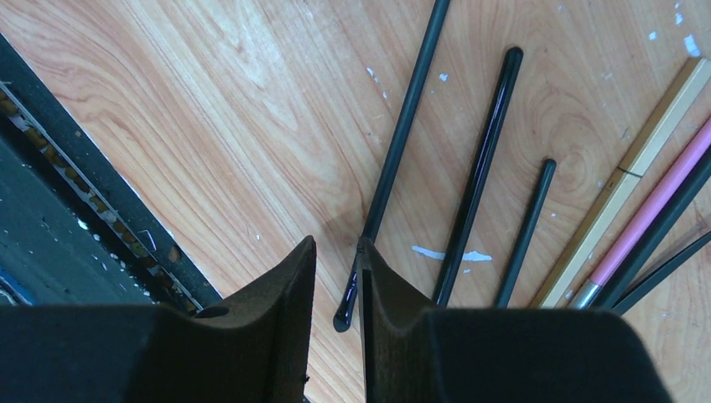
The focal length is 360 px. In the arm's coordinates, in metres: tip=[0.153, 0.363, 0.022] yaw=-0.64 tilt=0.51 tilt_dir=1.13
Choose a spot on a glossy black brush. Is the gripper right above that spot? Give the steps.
Glossy black brush: pixel (514, 54)
Spot straight below the gripper: (341, 235)
Offset right in the image ≈ 0.061 m
Offset up in the image ≈ 0.074 m
Image right, in the arm's axes = (cos(yaw), sin(yaw)) = (cos(-0.64), sin(-0.64)) = (0.802, -0.597)
Image up, in the arm's axes = (-sin(yaw), cos(yaw)) = (0.597, 0.802)
Move = offset right * image right + offset up * image up = 0.061 * (0.802, -0.597) + 0.074 * (0.597, 0.802) = (0.093, 0.023) m
Goal = tip + move = (0.153, 0.363) + (0.093, 0.023) = (0.246, 0.386) m
Length of the move = sqrt(0.093^2 + 0.023^2) = 0.096 m
Lined up (within 0.02 m)? 0.096 >= 0.02, so no
